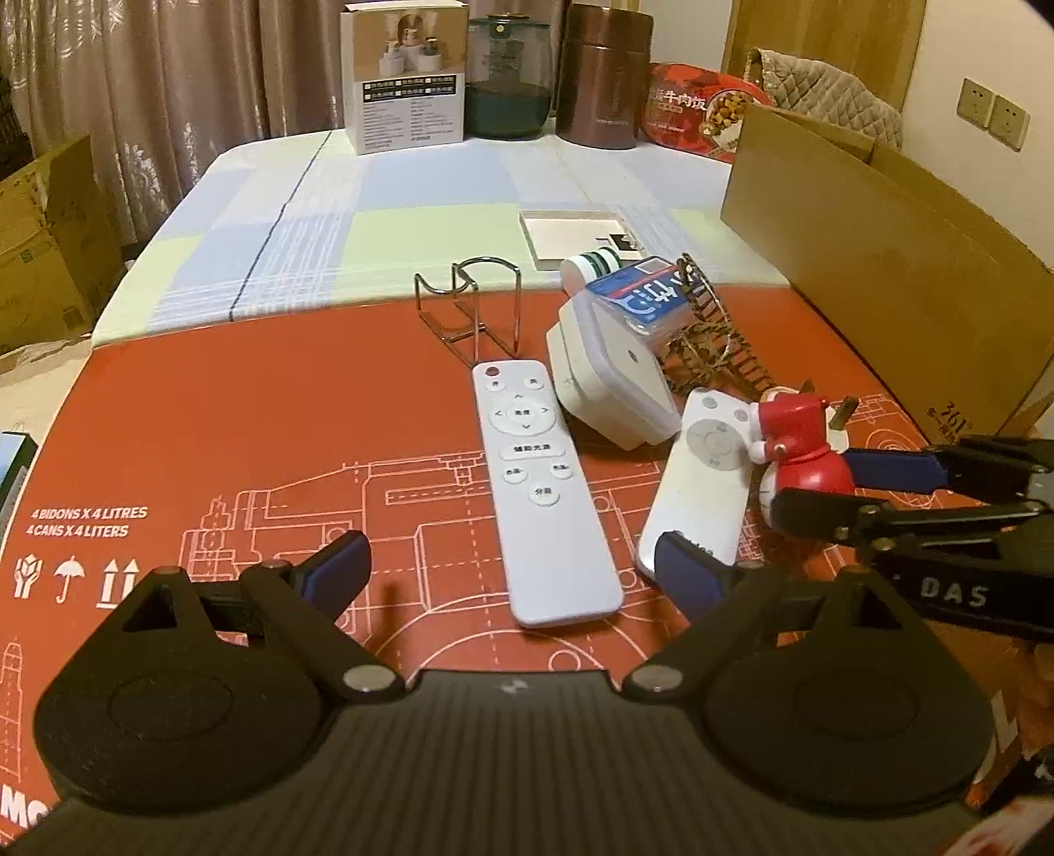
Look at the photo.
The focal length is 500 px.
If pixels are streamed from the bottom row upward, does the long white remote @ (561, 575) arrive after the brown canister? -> no
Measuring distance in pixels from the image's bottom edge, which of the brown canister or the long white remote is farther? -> the brown canister
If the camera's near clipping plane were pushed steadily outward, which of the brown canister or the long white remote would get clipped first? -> the long white remote
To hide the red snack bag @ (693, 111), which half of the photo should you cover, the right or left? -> right
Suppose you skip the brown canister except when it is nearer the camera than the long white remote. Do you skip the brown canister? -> yes
